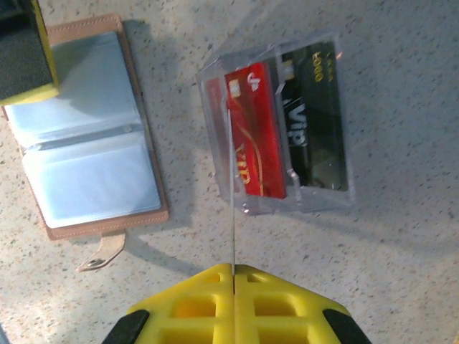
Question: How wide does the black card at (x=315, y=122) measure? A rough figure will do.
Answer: 3cm.

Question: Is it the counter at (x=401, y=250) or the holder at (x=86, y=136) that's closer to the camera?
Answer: The holder.

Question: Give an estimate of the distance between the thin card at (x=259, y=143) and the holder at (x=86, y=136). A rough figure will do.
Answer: 13cm.

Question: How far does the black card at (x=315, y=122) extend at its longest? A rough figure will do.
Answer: 8cm.

